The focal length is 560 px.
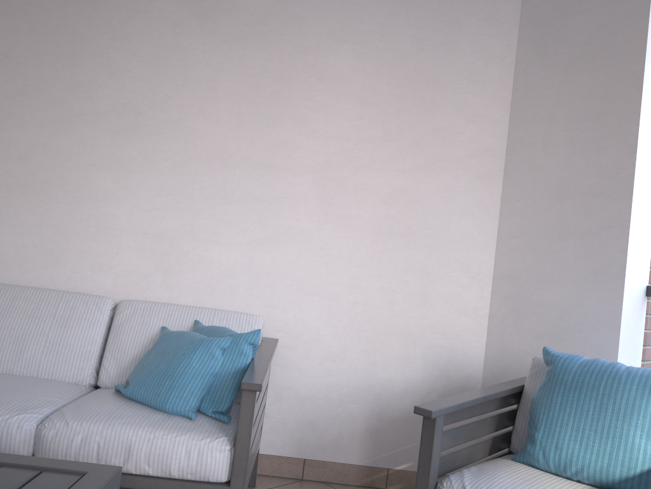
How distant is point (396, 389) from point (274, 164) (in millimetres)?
1231

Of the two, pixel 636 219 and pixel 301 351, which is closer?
pixel 636 219

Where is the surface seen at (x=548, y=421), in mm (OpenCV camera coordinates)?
(752, 595, 1903)

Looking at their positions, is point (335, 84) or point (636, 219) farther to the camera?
point (335, 84)

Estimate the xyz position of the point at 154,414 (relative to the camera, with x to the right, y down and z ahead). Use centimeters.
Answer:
(-61, 60, 201)

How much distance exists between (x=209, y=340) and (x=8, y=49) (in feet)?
5.92

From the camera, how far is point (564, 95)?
2.60 meters

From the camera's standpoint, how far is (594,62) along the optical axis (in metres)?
2.52

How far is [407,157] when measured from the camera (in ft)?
9.04

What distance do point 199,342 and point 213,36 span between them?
1515 mm

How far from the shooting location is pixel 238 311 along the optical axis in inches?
106

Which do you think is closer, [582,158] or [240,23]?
[582,158]

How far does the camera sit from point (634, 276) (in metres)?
2.43

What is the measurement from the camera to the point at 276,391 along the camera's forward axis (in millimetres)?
2687

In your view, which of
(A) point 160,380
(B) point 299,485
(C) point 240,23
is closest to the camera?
(A) point 160,380

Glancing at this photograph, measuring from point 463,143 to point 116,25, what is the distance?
1793mm

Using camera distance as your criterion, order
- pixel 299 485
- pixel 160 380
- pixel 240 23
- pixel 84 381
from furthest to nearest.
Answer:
pixel 240 23 → pixel 299 485 → pixel 84 381 → pixel 160 380

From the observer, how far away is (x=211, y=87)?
9.02ft

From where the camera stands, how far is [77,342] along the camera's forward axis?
2.40 metres

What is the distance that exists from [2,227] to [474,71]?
2411 mm

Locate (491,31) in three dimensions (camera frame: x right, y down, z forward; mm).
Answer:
(825, -1055, 2798)

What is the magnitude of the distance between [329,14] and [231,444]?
2039mm

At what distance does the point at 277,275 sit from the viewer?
8.91 feet
